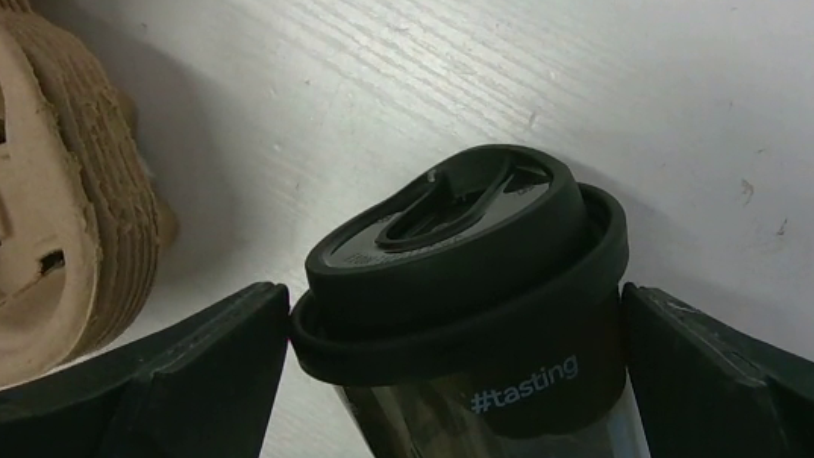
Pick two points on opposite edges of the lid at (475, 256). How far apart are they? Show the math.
Physical size ≈ 8.2 cm
Endpoints: (295, 347), (603, 193)
Size in the image = sqrt((603 - 295)^2 + (347 - 193)^2) = 344 px
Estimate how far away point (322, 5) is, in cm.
20.1
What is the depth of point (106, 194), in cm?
16.1
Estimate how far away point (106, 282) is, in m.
0.158
